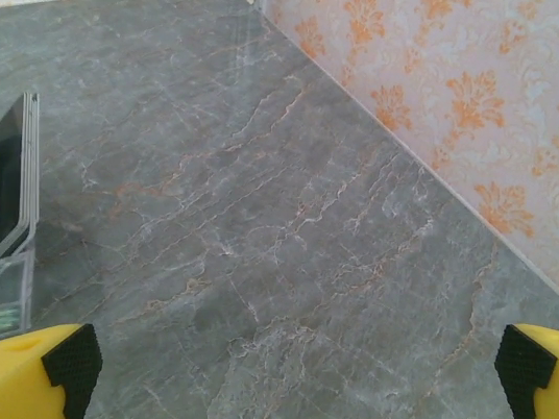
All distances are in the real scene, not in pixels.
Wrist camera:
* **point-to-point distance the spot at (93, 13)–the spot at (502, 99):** 38 centimetres.
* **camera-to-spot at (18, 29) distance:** 36 centimetres.
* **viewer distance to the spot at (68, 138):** 29 centimetres.
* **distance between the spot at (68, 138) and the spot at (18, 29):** 15 centimetres.
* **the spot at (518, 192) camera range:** 31 centimetres.
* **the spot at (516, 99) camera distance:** 28 centimetres.
